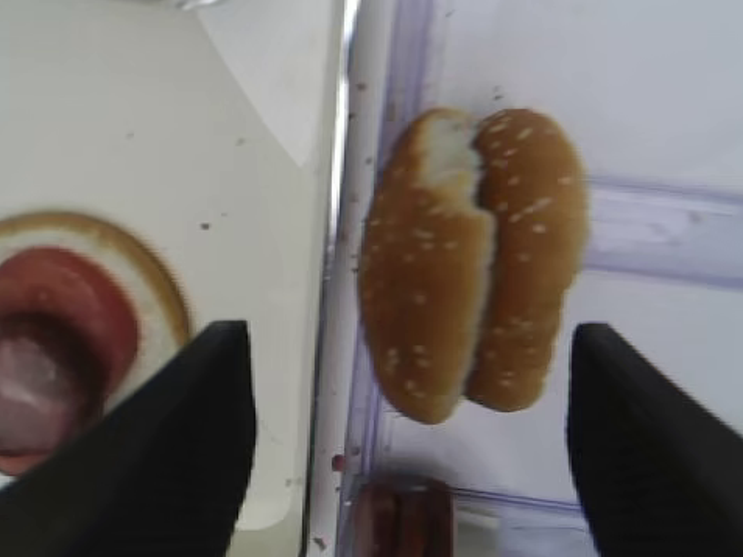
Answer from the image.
Compared with the fingertips, the meat patty at <25, 381> sits off to the side by 12 cm to the left.
The distance from the camera to the meat patty at <25, 381> comes out to 25 cm.
